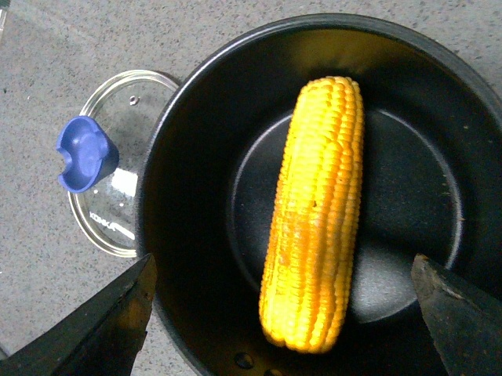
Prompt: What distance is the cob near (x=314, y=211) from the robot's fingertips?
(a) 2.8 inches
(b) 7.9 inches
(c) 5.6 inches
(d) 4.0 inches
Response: (a) 2.8 inches

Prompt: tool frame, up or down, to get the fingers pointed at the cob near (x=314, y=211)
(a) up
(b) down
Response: (b) down

